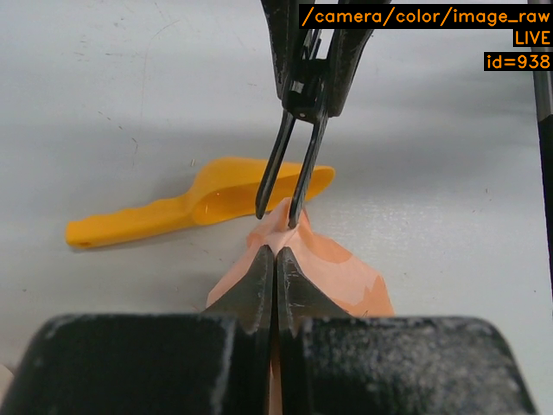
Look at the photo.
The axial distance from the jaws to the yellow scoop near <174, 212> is 93 mm.
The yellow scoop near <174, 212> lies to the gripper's left.
